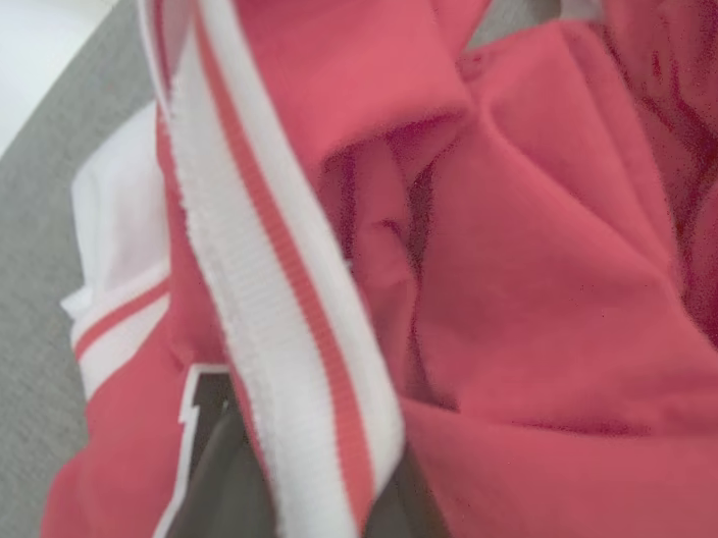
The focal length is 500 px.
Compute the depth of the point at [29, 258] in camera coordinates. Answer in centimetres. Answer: 14 centimetres
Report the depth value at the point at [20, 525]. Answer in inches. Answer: 5 inches
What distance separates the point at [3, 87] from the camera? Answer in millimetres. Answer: 430 millimetres
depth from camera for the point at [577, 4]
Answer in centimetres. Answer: 14 centimetres
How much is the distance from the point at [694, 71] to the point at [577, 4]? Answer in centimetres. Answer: 4 centimetres
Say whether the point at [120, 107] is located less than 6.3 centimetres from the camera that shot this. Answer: no
